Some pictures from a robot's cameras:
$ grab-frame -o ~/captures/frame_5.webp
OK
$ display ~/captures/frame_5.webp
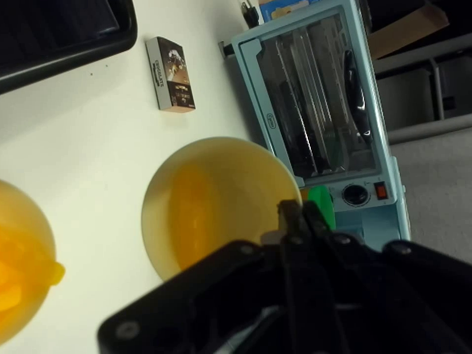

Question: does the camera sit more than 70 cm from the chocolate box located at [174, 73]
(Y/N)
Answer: N

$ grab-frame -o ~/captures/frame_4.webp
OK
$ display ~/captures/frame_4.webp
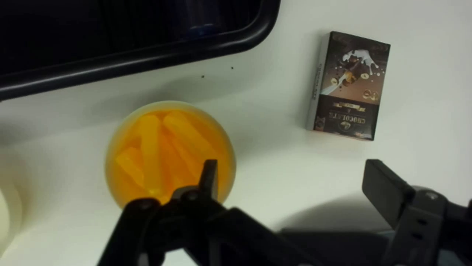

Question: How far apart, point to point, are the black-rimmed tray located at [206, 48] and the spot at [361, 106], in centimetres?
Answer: 12.5

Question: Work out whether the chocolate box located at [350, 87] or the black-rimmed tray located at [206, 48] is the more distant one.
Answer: chocolate box

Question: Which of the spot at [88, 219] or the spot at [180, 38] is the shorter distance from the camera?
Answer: spot at [180, 38]

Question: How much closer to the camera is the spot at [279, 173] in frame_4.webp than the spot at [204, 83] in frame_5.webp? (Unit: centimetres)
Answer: 27.5

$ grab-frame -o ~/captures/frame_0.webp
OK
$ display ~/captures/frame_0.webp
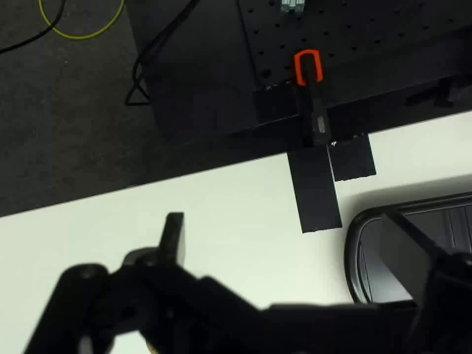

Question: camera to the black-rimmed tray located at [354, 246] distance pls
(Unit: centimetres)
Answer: 45.1

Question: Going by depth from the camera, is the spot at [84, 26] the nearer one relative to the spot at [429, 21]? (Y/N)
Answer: N

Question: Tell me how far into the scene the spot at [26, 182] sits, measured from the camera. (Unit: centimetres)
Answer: 160.3

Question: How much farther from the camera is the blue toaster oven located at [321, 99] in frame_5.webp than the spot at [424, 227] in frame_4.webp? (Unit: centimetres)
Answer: 48.3

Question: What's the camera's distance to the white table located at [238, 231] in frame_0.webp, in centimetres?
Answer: 49.3

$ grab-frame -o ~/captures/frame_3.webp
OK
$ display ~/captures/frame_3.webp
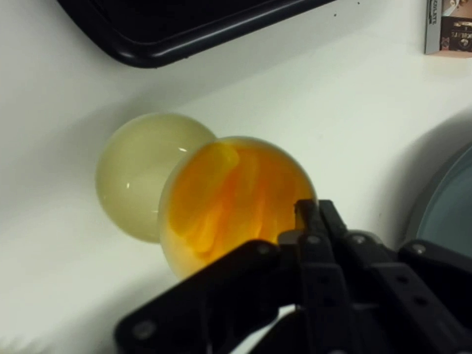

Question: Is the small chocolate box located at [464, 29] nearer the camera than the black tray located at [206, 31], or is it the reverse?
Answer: black tray

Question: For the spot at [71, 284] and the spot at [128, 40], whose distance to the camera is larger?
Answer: spot at [71, 284]

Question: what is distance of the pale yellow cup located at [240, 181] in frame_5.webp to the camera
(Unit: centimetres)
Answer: 18.5

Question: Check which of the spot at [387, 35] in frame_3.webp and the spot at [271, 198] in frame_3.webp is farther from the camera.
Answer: spot at [387, 35] in frame_3.webp

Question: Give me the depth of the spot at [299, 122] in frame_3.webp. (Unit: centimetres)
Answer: 28.8

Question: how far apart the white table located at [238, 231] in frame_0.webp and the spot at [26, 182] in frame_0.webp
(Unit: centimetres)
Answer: 147.4

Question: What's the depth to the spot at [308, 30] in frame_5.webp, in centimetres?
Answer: 52.8

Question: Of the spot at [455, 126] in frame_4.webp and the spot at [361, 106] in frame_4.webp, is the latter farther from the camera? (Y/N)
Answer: N

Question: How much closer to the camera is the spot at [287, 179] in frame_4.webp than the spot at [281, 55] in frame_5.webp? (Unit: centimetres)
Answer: 32.5

